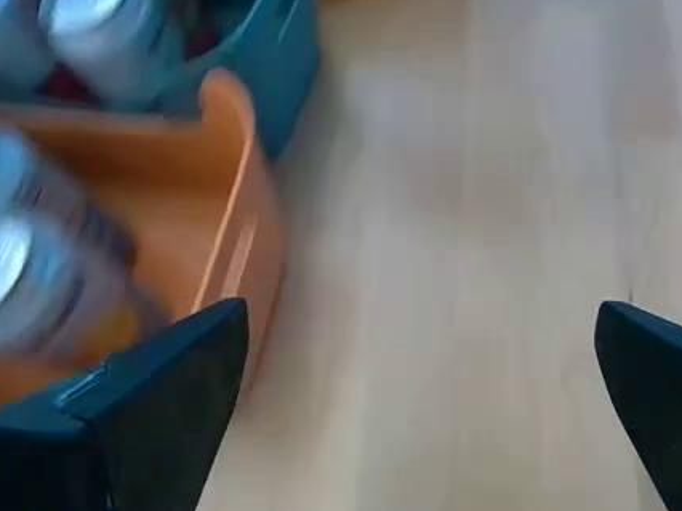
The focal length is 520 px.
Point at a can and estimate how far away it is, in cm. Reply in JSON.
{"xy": [15, 293], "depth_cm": 21.9}
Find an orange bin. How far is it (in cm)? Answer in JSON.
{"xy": [180, 175], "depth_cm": 33.7}
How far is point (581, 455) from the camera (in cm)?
26.7
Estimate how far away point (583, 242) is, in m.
0.314
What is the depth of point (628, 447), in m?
0.266
